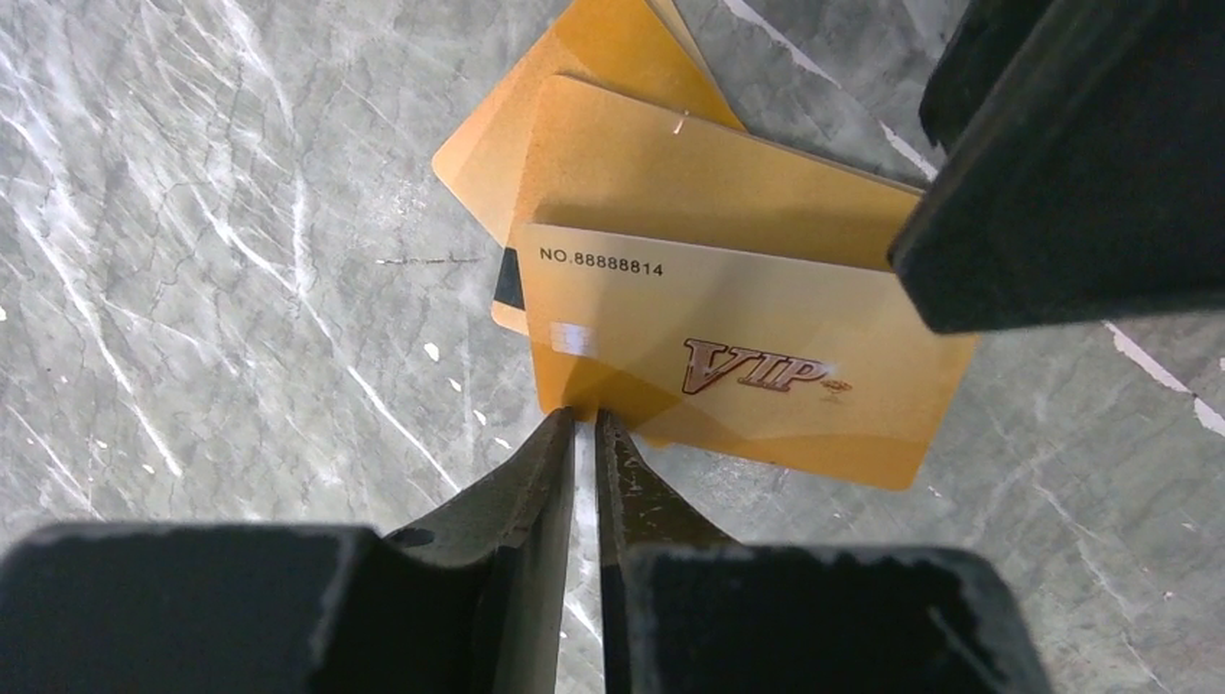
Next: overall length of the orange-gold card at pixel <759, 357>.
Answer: 93 millimetres
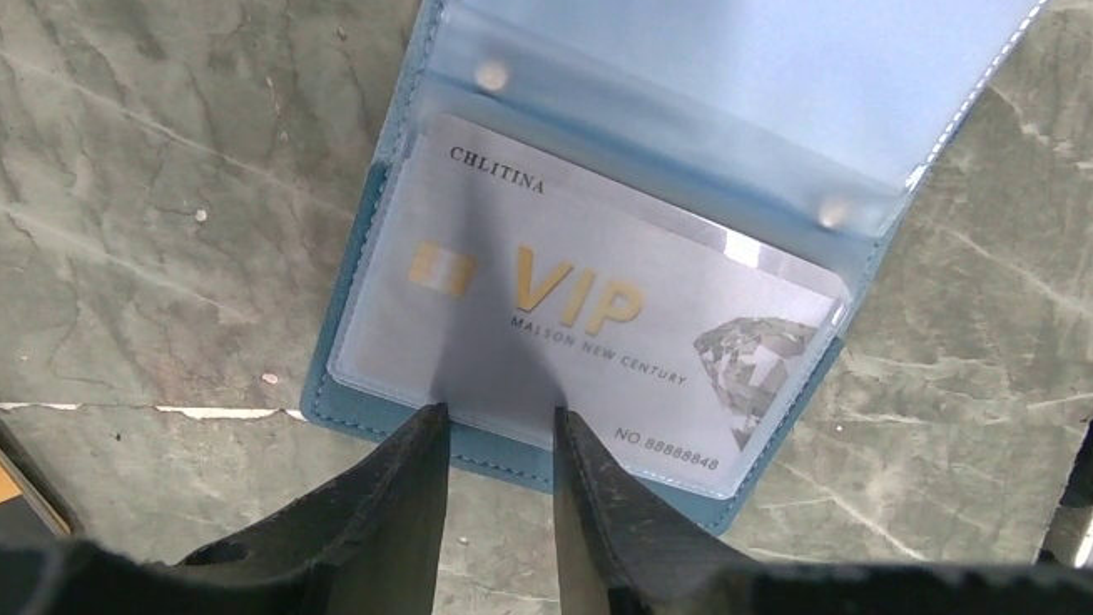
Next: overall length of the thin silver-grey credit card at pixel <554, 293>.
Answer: 91 millimetres
